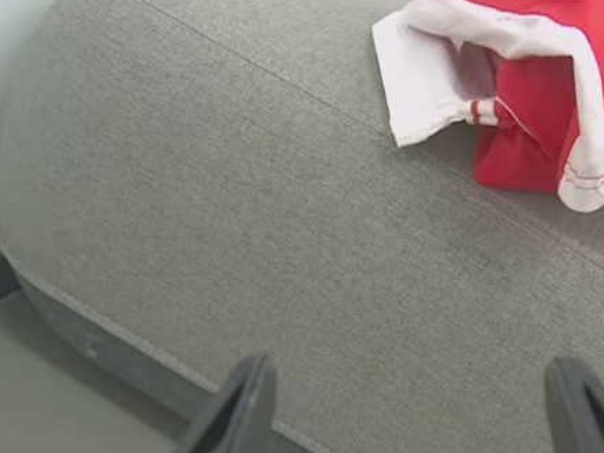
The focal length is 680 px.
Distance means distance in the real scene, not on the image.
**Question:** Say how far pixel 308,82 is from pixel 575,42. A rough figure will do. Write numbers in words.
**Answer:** One hundred sixty-three millimetres

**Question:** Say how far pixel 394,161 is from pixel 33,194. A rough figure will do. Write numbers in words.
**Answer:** Two hundred sixty-four millimetres

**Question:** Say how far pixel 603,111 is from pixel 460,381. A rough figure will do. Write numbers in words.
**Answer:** One hundred seventy-six millimetres

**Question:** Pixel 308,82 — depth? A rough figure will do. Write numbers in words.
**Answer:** Four hundred thirty-one millimetres

